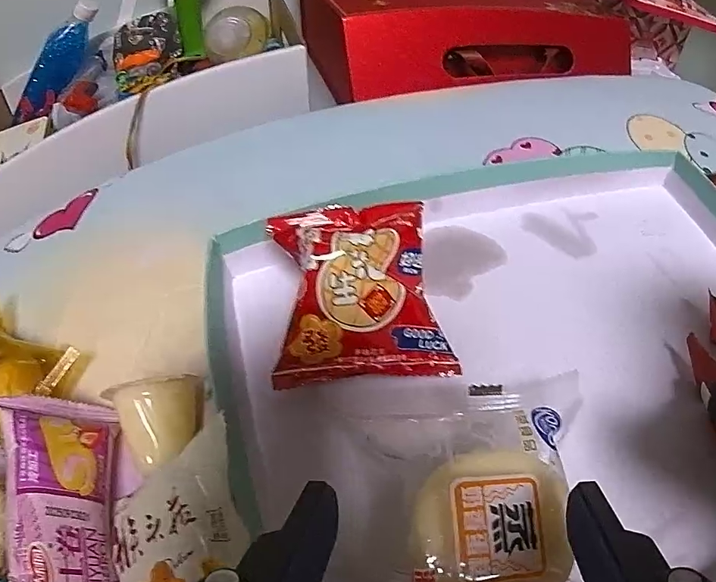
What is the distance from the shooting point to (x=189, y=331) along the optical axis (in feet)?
0.73

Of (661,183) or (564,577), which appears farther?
(661,183)

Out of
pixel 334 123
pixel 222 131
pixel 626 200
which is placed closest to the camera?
pixel 626 200

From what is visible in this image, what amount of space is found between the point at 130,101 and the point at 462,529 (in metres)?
0.37

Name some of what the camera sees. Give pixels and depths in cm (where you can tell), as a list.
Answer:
- red gift box (467,40): 39.6 cm
- red snack bag (360,305): 17.9 cm
- clear wrapper (489,533)

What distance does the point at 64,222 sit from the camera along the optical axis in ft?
0.96

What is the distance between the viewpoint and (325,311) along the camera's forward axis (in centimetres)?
17.7

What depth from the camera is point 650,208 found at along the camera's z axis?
0.25 meters

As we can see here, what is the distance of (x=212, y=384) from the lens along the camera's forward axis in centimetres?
17.0

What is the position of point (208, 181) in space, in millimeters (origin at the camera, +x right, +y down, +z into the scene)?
(-101, -75, 298)

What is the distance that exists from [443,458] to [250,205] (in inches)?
7.84

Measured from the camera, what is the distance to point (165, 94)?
325 millimetres

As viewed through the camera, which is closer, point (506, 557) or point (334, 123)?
point (506, 557)

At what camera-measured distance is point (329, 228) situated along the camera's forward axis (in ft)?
0.63

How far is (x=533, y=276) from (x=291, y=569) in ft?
0.62

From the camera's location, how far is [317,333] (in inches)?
7.02

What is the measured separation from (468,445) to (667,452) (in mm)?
103

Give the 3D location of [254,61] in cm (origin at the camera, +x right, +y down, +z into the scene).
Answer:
(-8.8, -18.2, 33.3)
